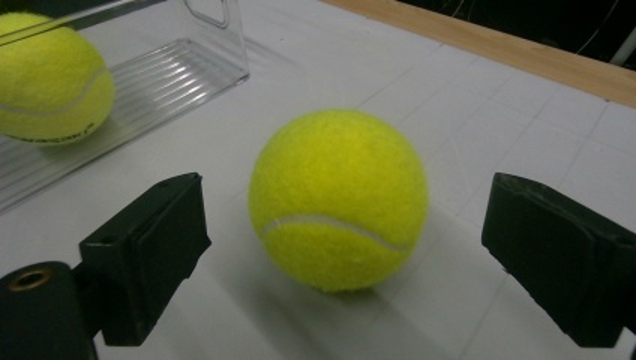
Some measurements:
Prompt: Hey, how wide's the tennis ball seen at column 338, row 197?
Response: 6.1 cm

